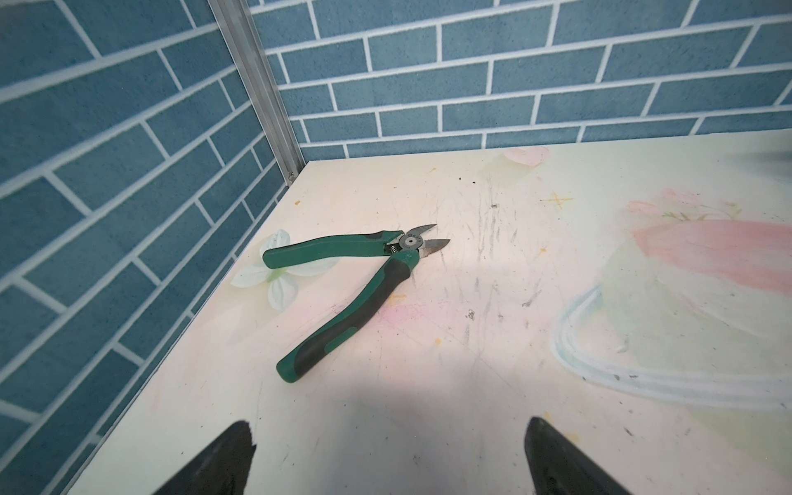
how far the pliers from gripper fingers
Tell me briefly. The fingertips are 171mm from the pliers.
